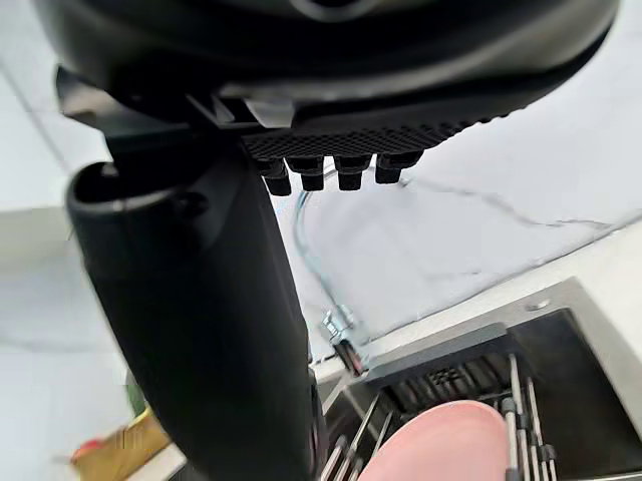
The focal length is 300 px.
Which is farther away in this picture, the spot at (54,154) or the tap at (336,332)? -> the spot at (54,154)
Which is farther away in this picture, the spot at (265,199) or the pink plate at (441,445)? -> the pink plate at (441,445)
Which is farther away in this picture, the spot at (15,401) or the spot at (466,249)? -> the spot at (15,401)
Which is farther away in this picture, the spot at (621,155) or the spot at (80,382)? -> the spot at (80,382)
